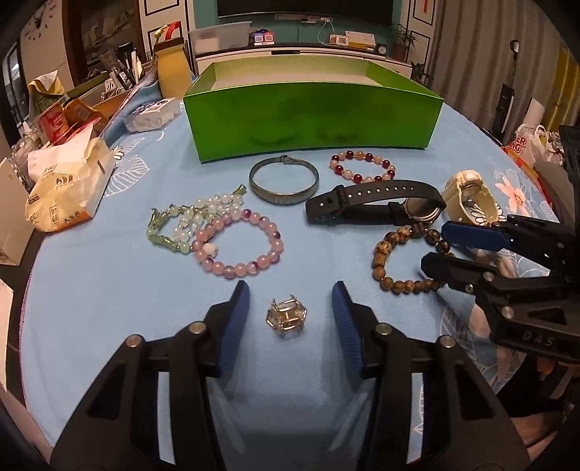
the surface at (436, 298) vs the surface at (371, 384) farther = surface at (436, 298)
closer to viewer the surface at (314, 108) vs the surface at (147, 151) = surface at (314, 108)
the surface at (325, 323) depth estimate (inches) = 4.6
